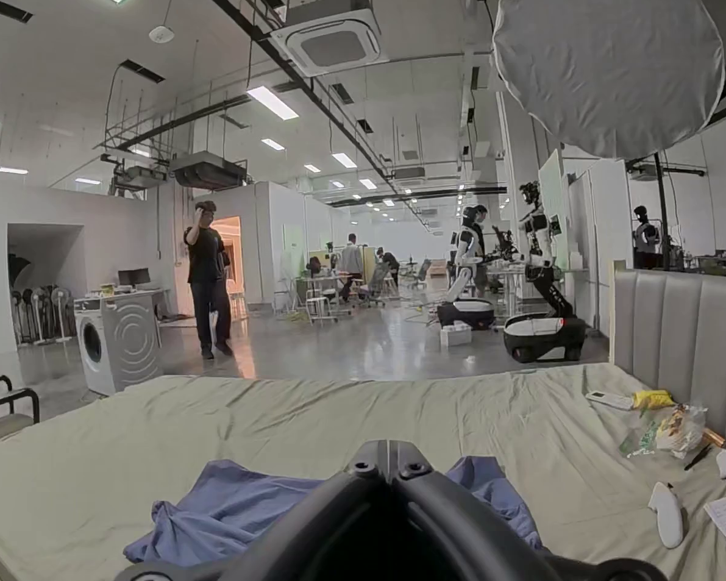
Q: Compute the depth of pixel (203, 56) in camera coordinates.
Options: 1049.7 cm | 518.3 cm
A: 518.3 cm
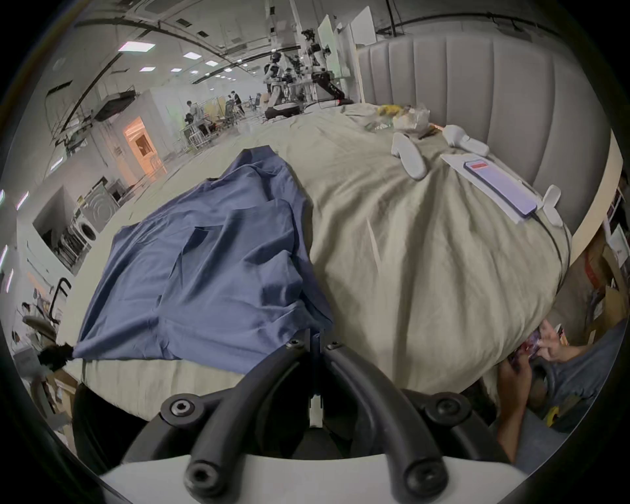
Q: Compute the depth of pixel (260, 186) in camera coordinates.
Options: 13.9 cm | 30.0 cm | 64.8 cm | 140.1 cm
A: 30.0 cm
